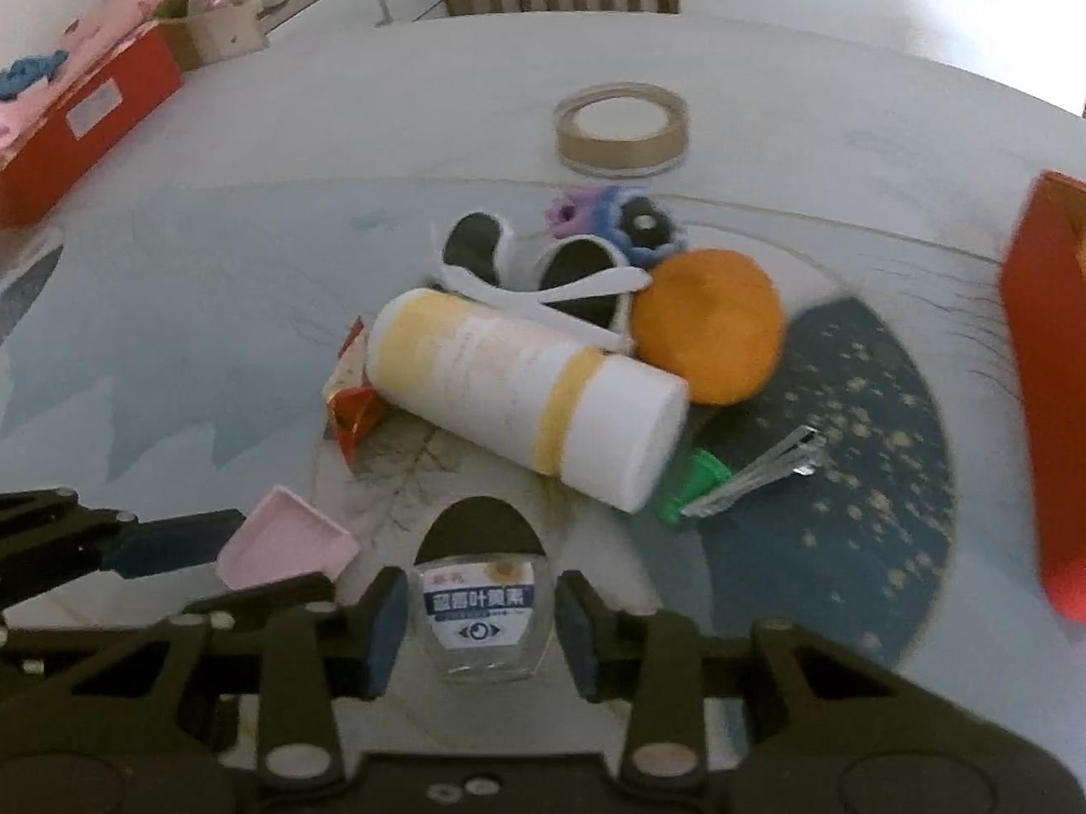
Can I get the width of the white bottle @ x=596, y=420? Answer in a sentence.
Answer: The span of the white bottle @ x=596, y=420 from edge to edge is 42 mm.
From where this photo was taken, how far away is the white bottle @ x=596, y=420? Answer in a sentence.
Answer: The white bottle @ x=596, y=420 lies at roughly 172 mm from the camera.
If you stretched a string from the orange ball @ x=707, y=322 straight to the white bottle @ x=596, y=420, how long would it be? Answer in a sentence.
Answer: The distance of the orange ball @ x=707, y=322 from the white bottle @ x=596, y=420 is about 47 mm.
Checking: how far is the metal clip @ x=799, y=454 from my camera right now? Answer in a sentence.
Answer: The photo places the metal clip @ x=799, y=454 at a depth of 185 mm.
